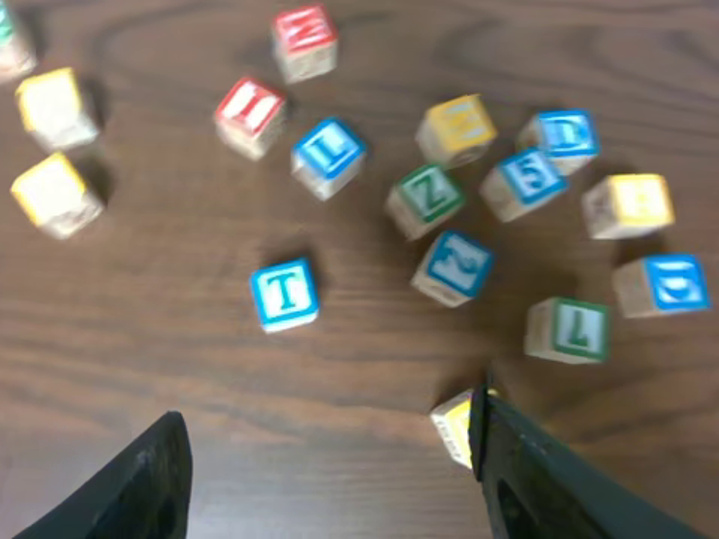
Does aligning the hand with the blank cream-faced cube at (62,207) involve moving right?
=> no
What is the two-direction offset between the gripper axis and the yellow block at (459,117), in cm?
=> 8.1 cm right, 3.3 cm up
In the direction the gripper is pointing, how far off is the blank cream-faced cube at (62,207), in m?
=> 0.182 m
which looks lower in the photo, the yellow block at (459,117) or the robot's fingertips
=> the robot's fingertips
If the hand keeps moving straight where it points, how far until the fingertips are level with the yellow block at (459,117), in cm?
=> 22.4 cm
